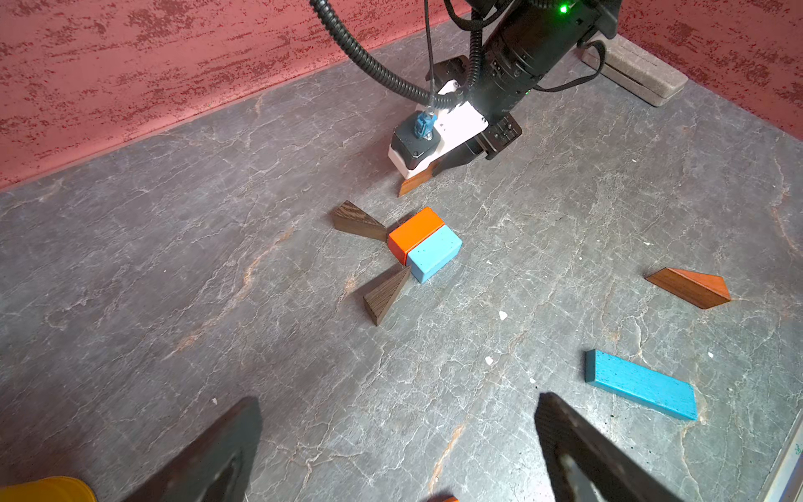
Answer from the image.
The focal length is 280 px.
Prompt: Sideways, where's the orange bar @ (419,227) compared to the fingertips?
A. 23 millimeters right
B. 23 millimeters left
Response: A.

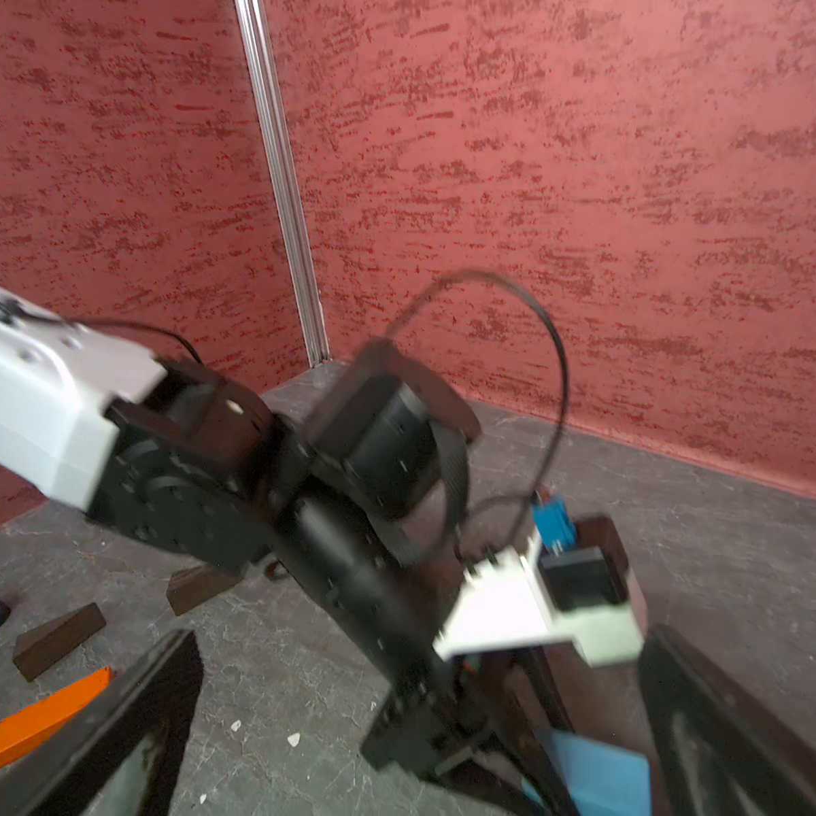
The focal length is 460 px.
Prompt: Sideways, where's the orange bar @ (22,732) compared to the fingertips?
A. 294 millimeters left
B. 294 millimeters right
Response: A.

